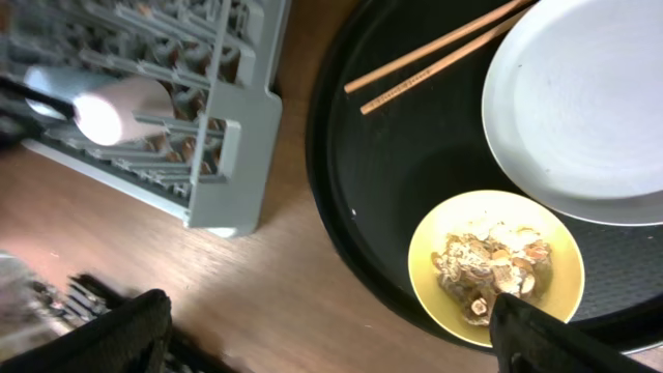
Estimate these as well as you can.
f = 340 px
Input: From where the camera stands, is point column 361, row 235 or the yellow bowl at pixel column 435, row 224 closer?
Output: yellow bowl at pixel column 435, row 224
Input: Give me the direct distance from point column 444, row 140 to the yellow bowl at pixel column 435, row 224. In millimeters, please. Number only.
Output: 80
Input: which of point column 159, row 201 and point column 430, row 271 does the camera see from farther away
Output: point column 159, row 201
